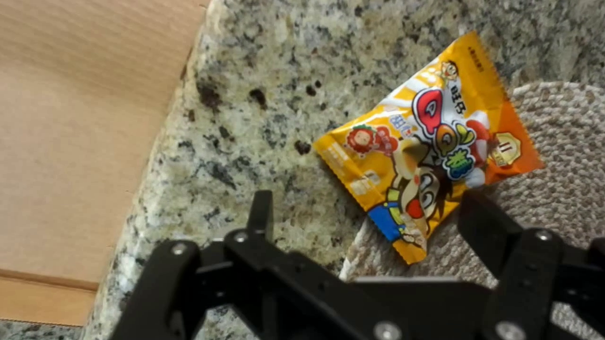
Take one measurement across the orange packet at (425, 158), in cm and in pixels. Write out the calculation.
Real size ~ 10.9 cm
Opposite edges: (360, 206), (509, 99)
Size in the image = sqrt((509 - 360)**2 + (206 - 99)**2) = 183 px
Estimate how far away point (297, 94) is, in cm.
18.1
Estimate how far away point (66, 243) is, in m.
0.253
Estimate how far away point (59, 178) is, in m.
0.245
